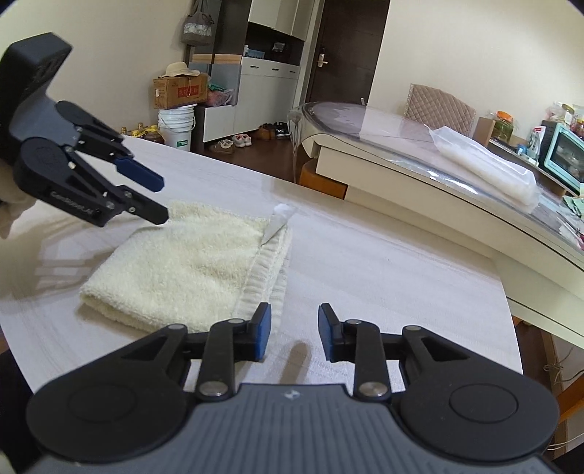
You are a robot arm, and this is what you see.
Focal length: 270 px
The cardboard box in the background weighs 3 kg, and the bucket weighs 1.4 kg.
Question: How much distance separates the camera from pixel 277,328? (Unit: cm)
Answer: 18.2

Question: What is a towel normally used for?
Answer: It is normally used for drying or wiping things.

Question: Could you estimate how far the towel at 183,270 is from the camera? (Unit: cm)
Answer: 19.2

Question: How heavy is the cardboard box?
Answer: 3 kg

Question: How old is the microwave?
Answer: Can't tell from the photo.

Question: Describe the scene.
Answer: A folded cream cloth lies on a white table, with a black robot gripper reaching toward it from the left. Another black gripper's jaws are at the bottom of the view. Behind the table are a counter, white cabinets, a cardboard box, a bucket, some shoes and a dark door.

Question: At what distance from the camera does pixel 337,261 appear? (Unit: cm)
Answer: 26.2

